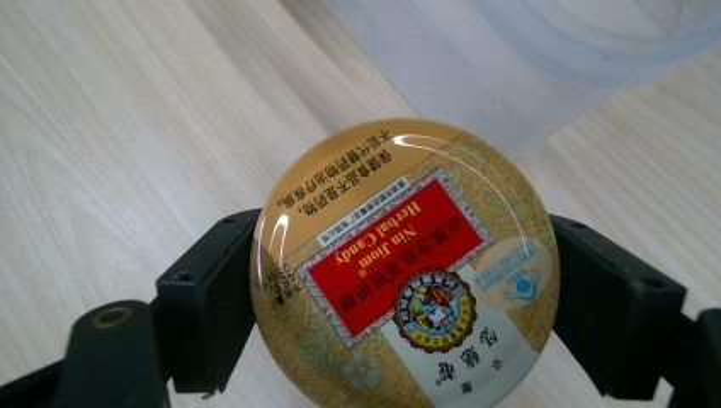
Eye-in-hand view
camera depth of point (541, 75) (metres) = 0.21
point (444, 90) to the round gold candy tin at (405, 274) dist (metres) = 0.16
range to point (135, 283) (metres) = 0.17
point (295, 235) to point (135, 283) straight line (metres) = 0.14
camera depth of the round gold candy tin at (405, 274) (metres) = 0.07
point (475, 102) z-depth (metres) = 0.20
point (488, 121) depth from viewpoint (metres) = 0.20
